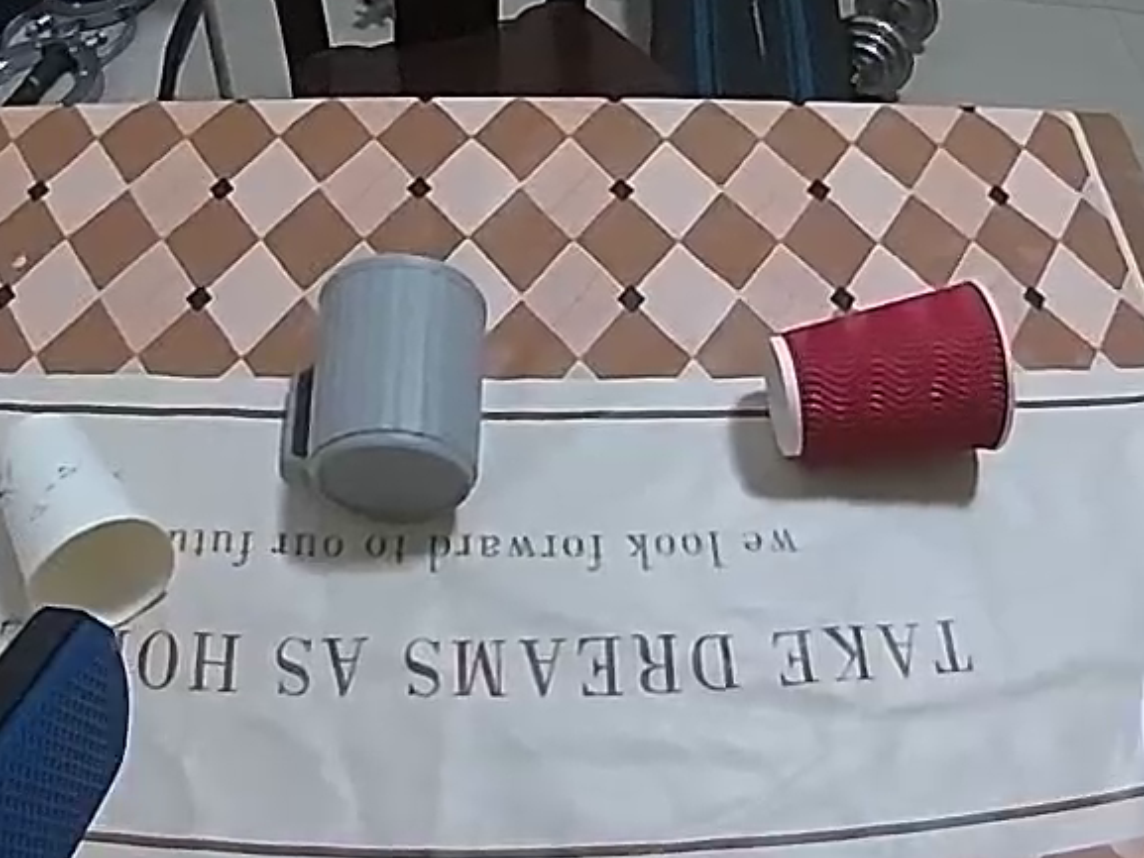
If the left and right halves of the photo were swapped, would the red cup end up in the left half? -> yes
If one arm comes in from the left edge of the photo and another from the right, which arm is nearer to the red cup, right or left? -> right
